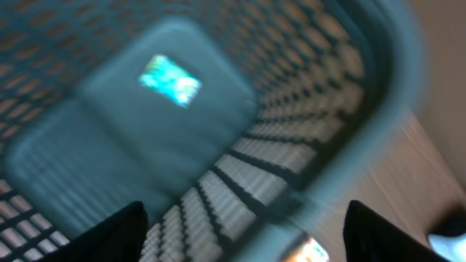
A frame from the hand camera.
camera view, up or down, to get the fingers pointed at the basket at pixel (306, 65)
up
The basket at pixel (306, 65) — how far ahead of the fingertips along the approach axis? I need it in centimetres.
19.3
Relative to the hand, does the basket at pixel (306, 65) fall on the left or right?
right
